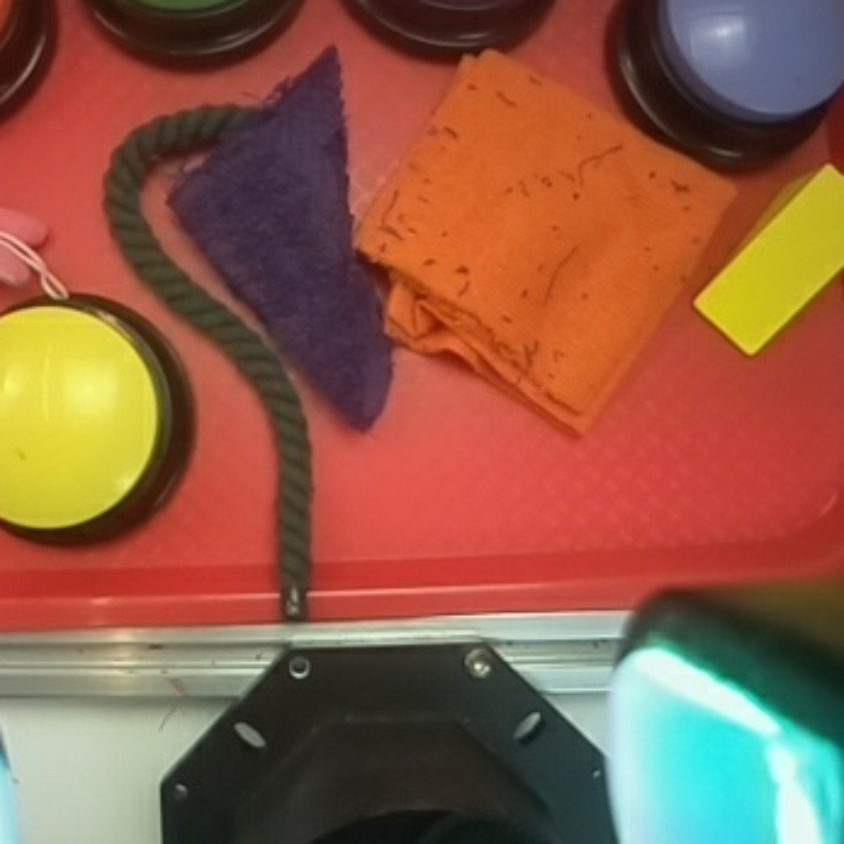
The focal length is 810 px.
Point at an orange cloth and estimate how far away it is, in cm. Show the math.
Pixel: (553, 227)
Edge pixels: (403, 165), (661, 320)
Span in pixels = sqrt((661 - 403)^2 + (320 - 165)^2) = 301 px
True span: about 10.5 cm
Depth = focal length * true span / span in pixels = 810 * 10.5 / 301 = 28.3 cm
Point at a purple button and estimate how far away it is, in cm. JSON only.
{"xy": [752, 23], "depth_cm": 25.8}
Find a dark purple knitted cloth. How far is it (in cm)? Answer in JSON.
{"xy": [285, 227], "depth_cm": 27.4}
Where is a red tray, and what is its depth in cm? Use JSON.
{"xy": [553, 519], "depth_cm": 28.5}
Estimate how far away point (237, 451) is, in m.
0.287
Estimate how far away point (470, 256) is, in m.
0.269
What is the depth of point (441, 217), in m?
0.269
